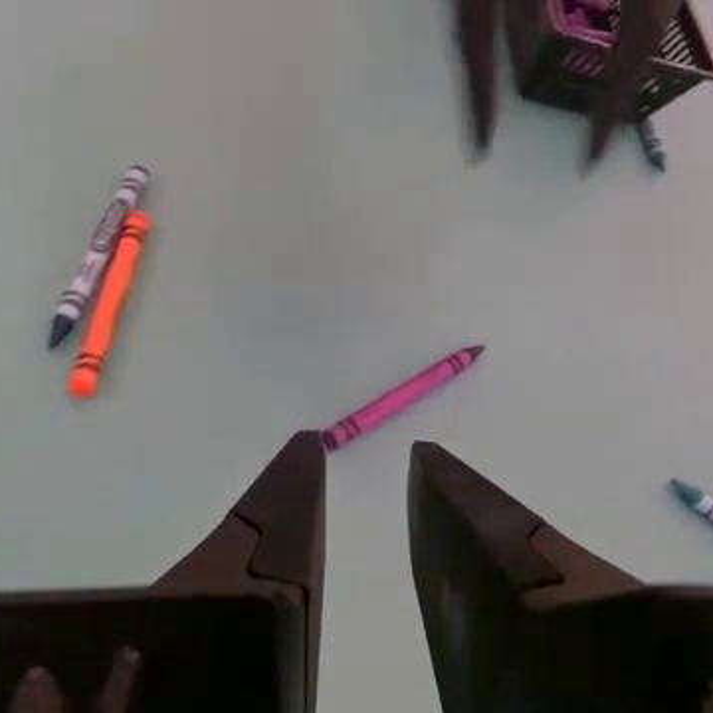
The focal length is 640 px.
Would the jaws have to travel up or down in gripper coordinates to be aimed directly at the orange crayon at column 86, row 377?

down

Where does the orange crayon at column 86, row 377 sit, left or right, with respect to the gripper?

left

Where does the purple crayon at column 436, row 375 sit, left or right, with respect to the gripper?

right

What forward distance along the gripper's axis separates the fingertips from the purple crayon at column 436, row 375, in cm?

15.8

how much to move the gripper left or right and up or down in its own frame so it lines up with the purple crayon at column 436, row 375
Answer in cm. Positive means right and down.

[4.2, 4.6]

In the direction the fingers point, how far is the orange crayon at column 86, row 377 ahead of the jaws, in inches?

4.5

